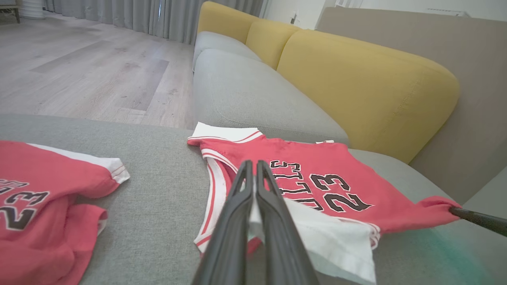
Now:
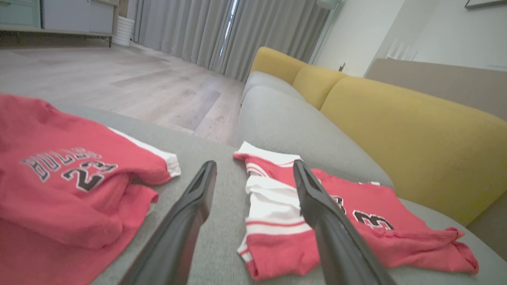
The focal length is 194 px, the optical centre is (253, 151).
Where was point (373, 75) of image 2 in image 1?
[324, 26]
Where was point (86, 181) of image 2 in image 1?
[17, 219]
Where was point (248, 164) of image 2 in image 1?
[203, 150]
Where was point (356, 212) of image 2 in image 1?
[312, 175]
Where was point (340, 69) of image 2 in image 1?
[292, 21]
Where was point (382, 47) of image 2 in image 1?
out of view
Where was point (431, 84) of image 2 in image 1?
[377, 31]
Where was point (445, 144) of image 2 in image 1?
[389, 93]
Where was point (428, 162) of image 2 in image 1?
[376, 112]
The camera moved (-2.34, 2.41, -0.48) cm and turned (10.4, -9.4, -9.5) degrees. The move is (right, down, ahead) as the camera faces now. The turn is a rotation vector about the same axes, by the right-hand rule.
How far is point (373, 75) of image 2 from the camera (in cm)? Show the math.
In image 1: (324, 26)
Lens distortion: small
Without the rotation = (324, 26) rotated by (-10.4, 9.4, 9.5) degrees = (371, 79)
Shift in y = 79 - 75 = 4 px, too small to triangulate
Depth ≈ 160.1 cm
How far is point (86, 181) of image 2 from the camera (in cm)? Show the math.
In image 1: (17, 219)
Lens distortion: too large to triangulate
Depth ≈ 15.7 cm
